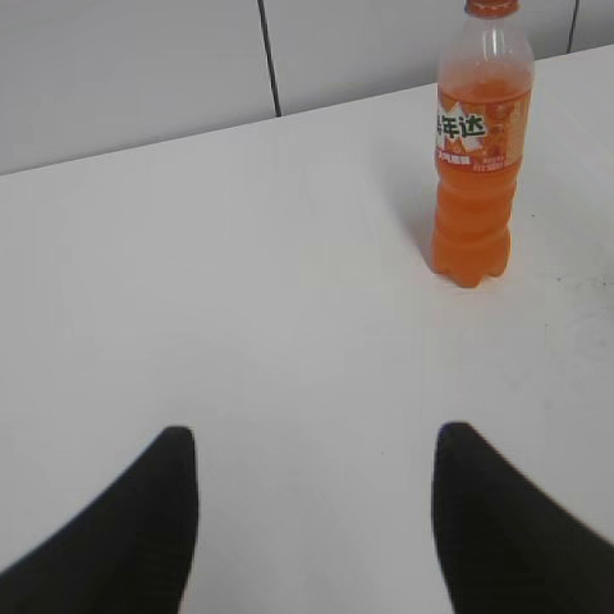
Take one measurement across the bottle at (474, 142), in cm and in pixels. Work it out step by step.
True span: about 5.8 cm
Endpoints: (437, 141), (522, 145)
Span in pixels = sqrt((522 - 437)^2 + (145 - 141)^2) = 85 px
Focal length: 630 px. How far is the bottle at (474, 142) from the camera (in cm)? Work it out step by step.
Distance from the camera = focal length * true span / span in pixels = 630 * 5.8 / 85 = 43.0 cm
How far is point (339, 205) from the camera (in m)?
0.625
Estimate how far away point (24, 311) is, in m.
0.566
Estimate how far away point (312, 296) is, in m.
0.537
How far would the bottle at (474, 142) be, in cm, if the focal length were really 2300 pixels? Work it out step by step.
Distance from the camera = focal length * true span / span in pixels = 2300 * 5.8 / 85 = 156.9 cm
